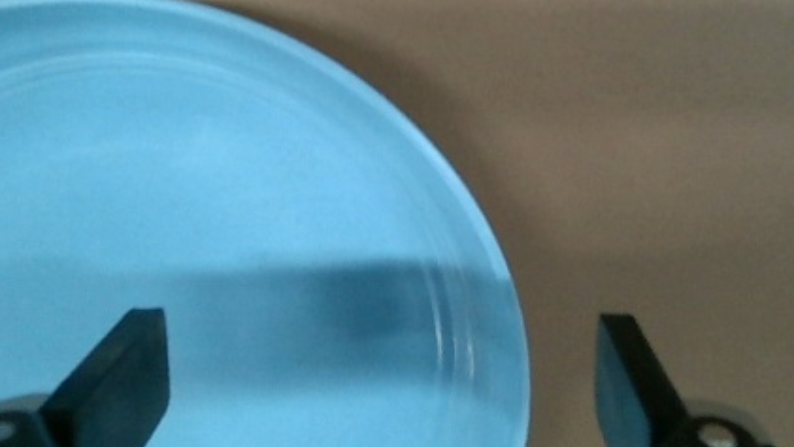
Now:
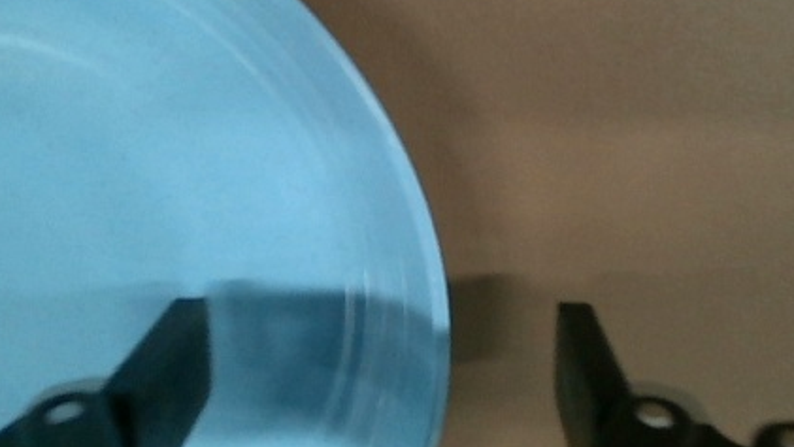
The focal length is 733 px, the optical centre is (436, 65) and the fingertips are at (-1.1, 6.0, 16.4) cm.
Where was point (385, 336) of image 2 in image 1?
[467, 299]
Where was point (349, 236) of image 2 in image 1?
[415, 224]
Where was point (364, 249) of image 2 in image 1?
[430, 232]
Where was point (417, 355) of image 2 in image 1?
[504, 320]
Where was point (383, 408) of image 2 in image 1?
[482, 360]
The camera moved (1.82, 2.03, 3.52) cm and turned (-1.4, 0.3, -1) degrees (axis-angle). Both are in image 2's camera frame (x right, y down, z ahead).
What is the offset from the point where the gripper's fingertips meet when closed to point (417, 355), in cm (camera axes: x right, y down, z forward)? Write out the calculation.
Match in image 1: (504, 320)
Lens distortion: small
Without the rotation = (504, 320) rotated by (1.4, -0.3, 1) degrees = (495, 301)
Parallax in x = 495 - 417 = 78 px
Pixels from centre = 495 - 436 = 59 px
Depth = (focal length * move right - pixels from centre * move ahead) / parallax = (733 * 1.82 - 59 * 3.52) / 78 = (1334.06 - 207.68) / 78 = 1126.38 / 78 = 14.4 cm
Right of the camera = (x - centre x) * depth / focal length = (417 - 436) * 14.4 / 733 = -0.4 cm
Down from the camera = (y - centre y) * depth / focal length = (355 - 65) * 14.4 / 733 = 5.7 cm
From the fingertips = (right, down, depth) - fingertips = (-0.4, 5.7, 14.4) - (-1.1, 6.0, 16.4) = (0.7, -0.3, -2.0) cm
Between the fingers? yes
